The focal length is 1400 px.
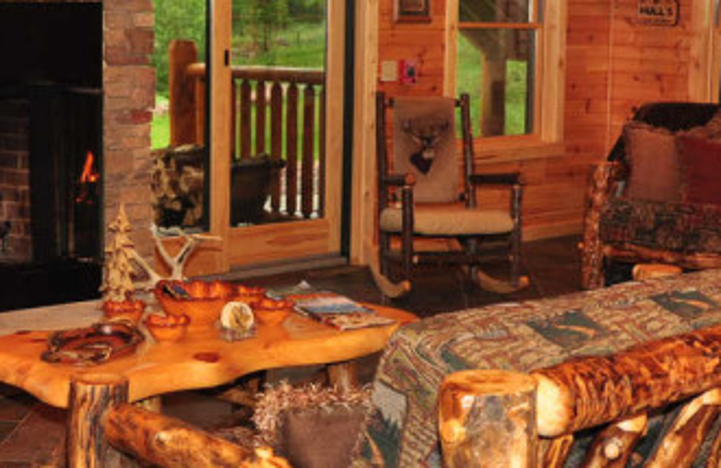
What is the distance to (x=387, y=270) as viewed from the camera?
672 cm

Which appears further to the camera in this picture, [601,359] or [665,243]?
[665,243]

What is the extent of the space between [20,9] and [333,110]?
8.11ft

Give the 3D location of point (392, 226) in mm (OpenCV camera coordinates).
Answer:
(145, -37, 6595)

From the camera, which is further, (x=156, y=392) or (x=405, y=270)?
(x=405, y=270)

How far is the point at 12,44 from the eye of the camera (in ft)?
16.8

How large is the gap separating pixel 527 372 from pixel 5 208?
12.0 ft

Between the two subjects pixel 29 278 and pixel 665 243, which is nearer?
pixel 29 278

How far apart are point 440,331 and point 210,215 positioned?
4.76 metres

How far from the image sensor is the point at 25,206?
210 inches

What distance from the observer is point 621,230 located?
671 centimetres

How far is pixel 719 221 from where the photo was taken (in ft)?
21.3

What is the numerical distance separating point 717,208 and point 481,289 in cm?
115

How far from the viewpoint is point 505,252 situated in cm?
672

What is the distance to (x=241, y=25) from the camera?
6854 mm

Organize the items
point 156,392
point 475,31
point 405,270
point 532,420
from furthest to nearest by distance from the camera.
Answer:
1. point 475,31
2. point 405,270
3. point 156,392
4. point 532,420

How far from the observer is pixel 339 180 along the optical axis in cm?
745

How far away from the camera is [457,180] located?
7136mm

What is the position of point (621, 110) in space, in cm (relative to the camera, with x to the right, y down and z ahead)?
(160, -76, 877)

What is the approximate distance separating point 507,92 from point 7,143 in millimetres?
3748

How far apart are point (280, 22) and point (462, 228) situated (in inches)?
56.0

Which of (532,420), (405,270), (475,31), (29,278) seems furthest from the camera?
(475,31)

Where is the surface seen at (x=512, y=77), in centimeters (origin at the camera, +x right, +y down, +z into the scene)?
(89, -92, 831)
